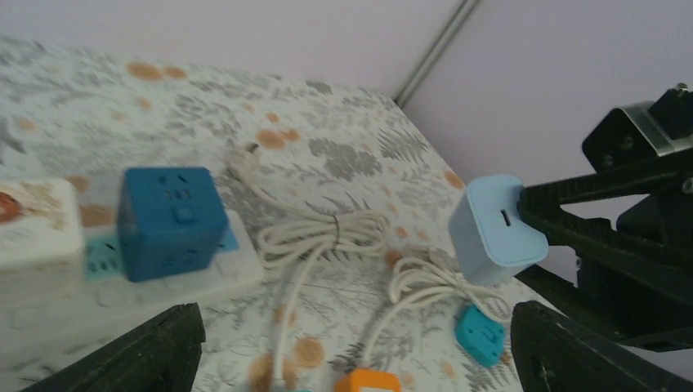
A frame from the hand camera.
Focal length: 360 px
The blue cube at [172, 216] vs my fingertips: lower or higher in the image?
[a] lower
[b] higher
[b] higher
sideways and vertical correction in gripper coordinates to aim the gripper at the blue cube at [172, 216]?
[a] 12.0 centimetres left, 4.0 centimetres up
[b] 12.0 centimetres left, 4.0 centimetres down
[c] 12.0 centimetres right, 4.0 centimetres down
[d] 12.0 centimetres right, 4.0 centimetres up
[b] 12.0 centimetres left, 4.0 centimetres down
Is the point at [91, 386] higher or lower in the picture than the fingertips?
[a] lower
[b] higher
[a] lower
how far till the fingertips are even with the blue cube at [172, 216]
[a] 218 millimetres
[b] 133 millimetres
[b] 133 millimetres
